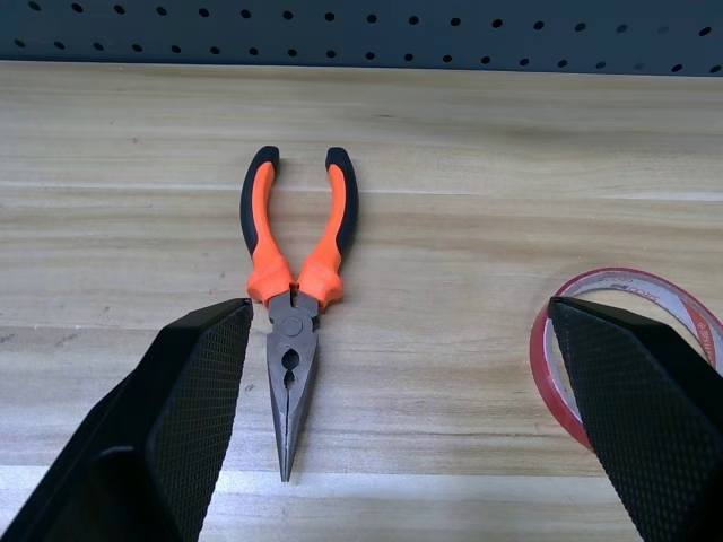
[request] Is the red tape at (541,361) nearer to the camera than the point at (112,190), or the other way round? Answer in a sentence.
[reply] That would be the red tape at (541,361).
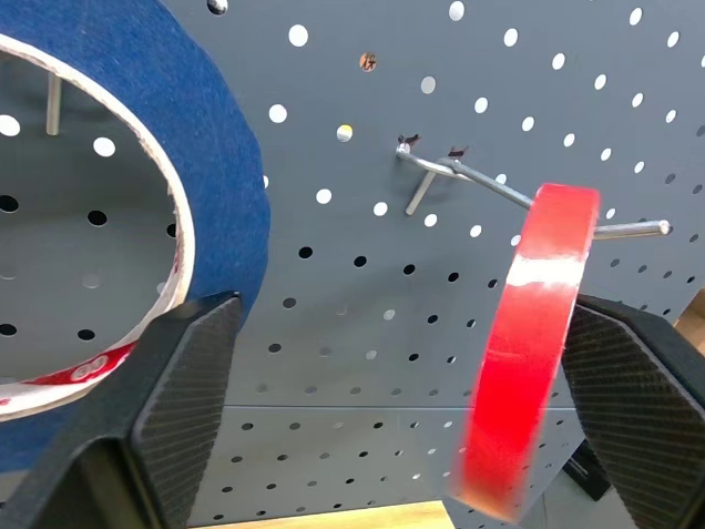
[request] Is the point at (507,298) nearer to the camera than the blue roll at (142,219), or the other way round? Answer in a sentence.
[reply] That would be the point at (507,298).
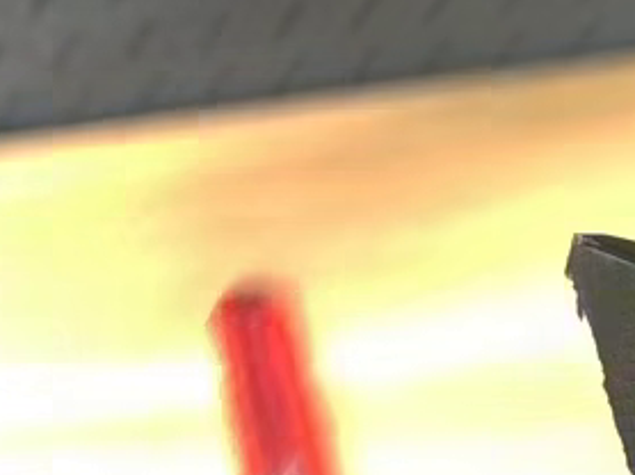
[request] Is the point at (560,74) nearer to the camera than the point at (117,471), or the other way round? Answer in a sentence.
[reply] That would be the point at (117,471).
